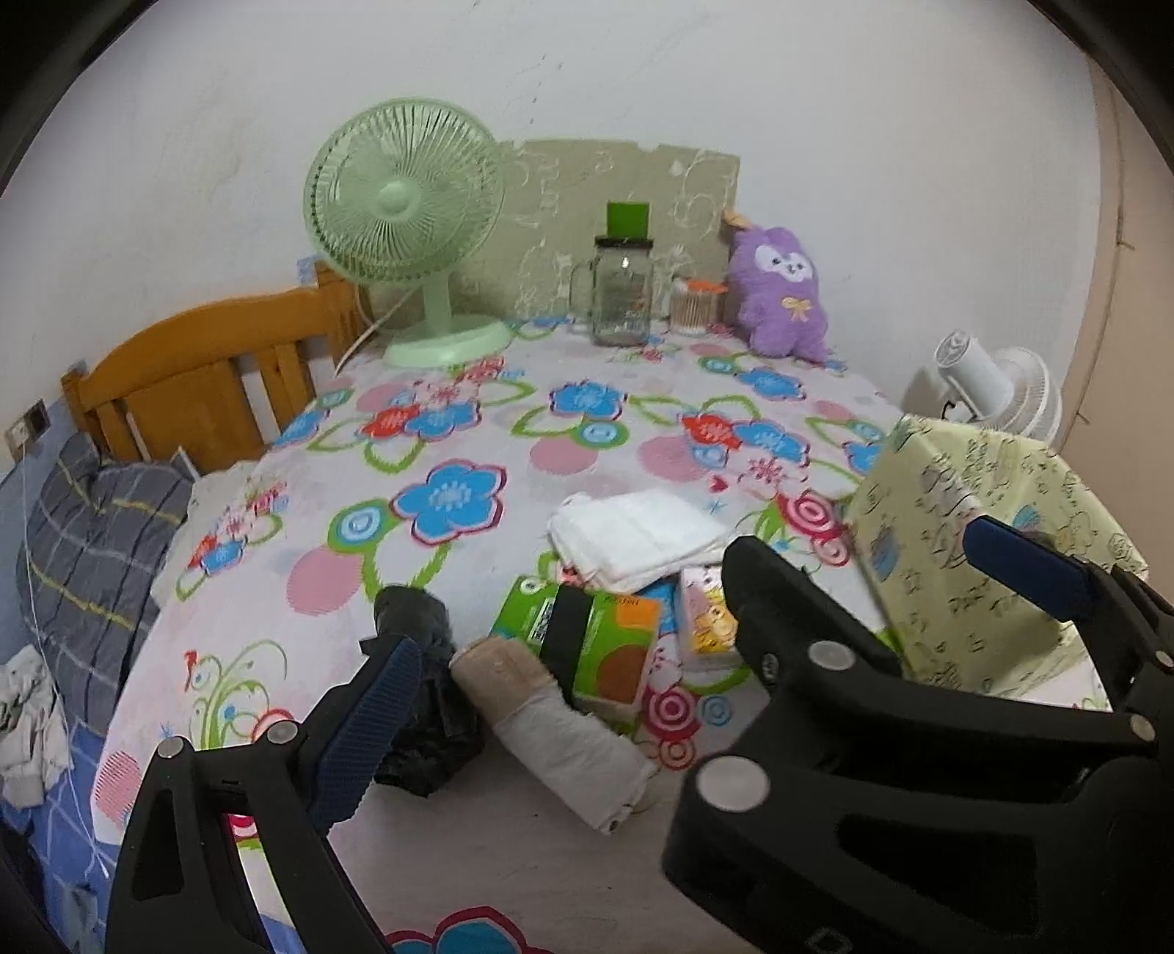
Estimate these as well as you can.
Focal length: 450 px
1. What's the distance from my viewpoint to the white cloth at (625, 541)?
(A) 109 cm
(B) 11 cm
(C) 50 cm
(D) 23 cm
(D) 23 cm
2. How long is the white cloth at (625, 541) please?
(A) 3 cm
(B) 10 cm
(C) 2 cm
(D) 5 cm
(B) 10 cm
